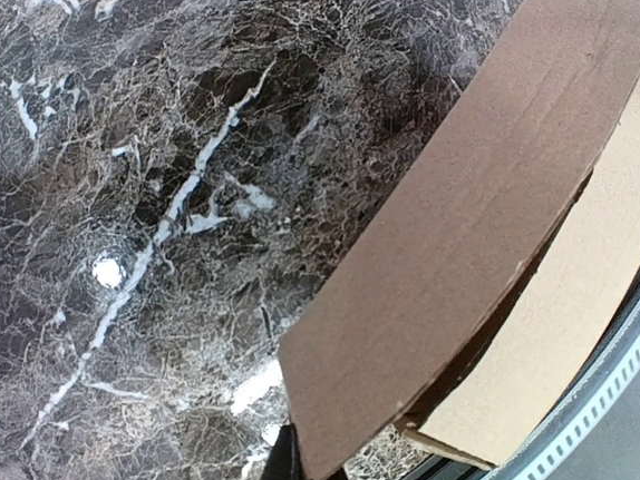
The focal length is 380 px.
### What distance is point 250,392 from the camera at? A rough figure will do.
0.19 metres

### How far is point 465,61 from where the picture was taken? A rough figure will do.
0.19 metres

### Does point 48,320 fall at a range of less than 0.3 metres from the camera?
Yes

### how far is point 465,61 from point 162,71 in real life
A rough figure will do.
0.16 metres

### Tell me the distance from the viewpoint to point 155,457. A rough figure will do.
0.19 metres

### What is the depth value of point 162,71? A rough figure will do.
0.17 metres

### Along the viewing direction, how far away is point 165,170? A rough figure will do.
0.17 metres

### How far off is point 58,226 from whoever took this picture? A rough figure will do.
0.16 metres

